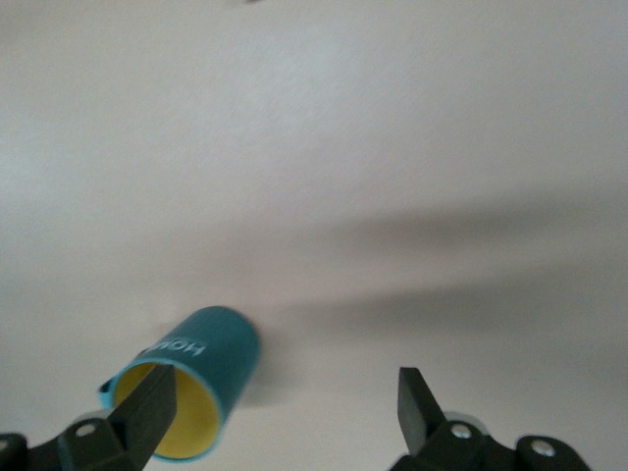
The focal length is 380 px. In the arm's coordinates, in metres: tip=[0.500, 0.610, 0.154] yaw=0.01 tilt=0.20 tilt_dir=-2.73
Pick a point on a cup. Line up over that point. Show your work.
Cup: at (212, 348)
Where the gripper would land: (334, 274)
Gap right in the picture ≈ -0.080 m
Gap up in the picture ≈ -0.039 m
Picture right, in the arm's axes = (cos(yaw), sin(yaw)) = (cos(0.01), sin(0.01)) = (1.000, 0.010)
Picture up, in the arm's axes = (-sin(yaw), cos(yaw)) = (-0.010, 1.000)
Move = gap right × picture right + gap up × picture up = -0.080 × (1.000, 0.010) + (-0.039) × (-0.010, 1.000) = (-0.080, -0.040) m
Target = tip + move = (0.500, 0.610) + (-0.080, -0.040) = (0.420, 0.570) m
Length of the move = √((-0.080)² + (-0.040)²) = 0.089 m
Lined up before moving (within 0.02 m)? 0.089 ≥ 0.02, so no
